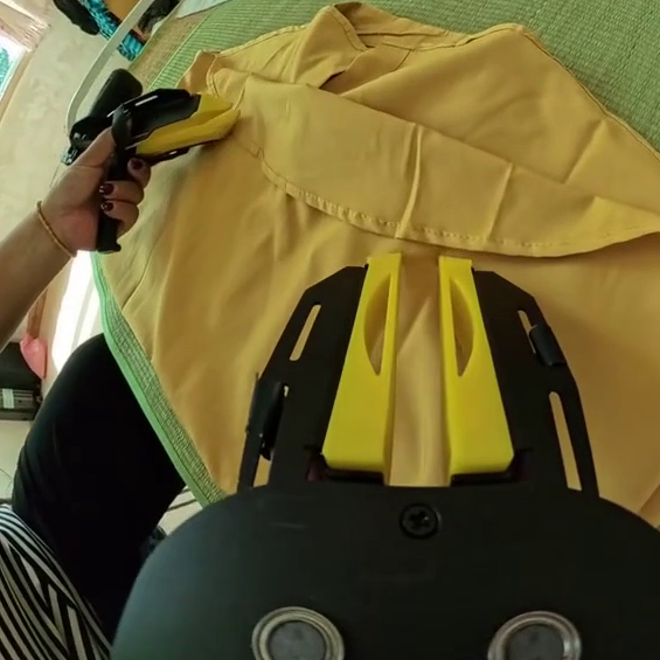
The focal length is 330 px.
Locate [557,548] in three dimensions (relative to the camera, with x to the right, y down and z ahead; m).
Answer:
(0.033, 0.038, 0.039)

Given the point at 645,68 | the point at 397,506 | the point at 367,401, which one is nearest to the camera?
the point at 397,506

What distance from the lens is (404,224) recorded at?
0.17 metres

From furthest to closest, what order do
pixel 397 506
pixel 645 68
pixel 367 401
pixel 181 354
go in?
pixel 181 354, pixel 645 68, pixel 367 401, pixel 397 506

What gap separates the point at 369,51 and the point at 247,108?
0.12 m

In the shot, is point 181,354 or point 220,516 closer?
point 220,516

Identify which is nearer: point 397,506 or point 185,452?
point 397,506

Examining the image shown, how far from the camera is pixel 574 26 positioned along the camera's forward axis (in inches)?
4.71

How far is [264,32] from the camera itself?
29.6 cm

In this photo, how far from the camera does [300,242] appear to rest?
0.712ft

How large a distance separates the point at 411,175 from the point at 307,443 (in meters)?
0.15

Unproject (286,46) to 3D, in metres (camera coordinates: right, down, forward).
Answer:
(-0.063, -0.272, 0.251)

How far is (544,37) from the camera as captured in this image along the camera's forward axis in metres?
0.13

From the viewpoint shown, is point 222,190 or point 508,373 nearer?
point 508,373

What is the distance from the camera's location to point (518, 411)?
0.210ft

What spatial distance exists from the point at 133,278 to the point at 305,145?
233mm

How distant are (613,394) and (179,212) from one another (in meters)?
0.36

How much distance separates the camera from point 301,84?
0.657 feet

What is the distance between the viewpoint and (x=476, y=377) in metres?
0.07

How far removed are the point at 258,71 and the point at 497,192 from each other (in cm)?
28.1

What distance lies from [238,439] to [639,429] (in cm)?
24.1

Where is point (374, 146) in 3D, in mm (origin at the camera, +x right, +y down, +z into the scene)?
(22, -108, 174)

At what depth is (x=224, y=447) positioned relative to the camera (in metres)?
0.23
